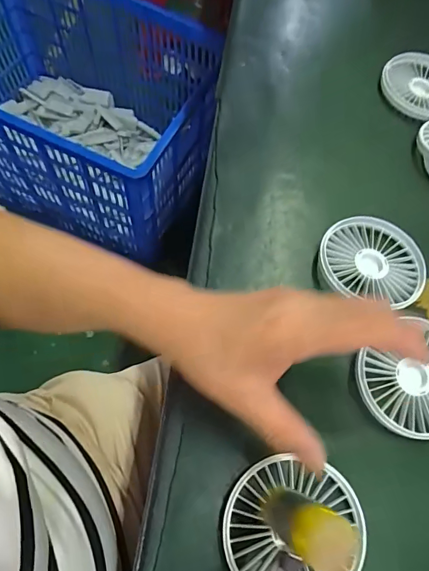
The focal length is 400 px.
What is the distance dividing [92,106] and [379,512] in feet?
4.20

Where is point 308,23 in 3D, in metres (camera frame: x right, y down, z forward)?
(0.114, -0.313, 0.500)

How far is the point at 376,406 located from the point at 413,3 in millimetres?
543

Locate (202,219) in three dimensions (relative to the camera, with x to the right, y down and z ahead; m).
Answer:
(-0.009, -0.055, 0.349)

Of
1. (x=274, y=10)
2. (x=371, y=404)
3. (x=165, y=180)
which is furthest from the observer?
(x=165, y=180)

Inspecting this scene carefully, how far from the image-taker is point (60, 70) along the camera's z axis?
4.278 ft

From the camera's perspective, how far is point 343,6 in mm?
522

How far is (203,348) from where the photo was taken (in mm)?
216

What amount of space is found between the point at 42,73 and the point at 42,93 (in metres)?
0.05

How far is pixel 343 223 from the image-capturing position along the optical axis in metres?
0.34

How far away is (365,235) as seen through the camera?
34.9 cm

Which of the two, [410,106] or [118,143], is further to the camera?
[118,143]

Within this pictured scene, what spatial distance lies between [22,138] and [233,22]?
56.0 centimetres

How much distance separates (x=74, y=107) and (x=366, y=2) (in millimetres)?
949

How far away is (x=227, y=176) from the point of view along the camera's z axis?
0.37 meters

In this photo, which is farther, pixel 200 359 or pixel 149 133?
pixel 149 133

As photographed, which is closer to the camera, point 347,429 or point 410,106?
point 347,429

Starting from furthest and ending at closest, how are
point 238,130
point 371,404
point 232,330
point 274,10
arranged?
point 274,10, point 238,130, point 371,404, point 232,330

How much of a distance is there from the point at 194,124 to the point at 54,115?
0.53 metres

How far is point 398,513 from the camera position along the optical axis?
0.25m

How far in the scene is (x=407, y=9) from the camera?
0.53 m

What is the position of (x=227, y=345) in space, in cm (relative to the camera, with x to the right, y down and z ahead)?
(0.7, 3.3, 20.8)

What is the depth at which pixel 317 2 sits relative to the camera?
1.676 ft
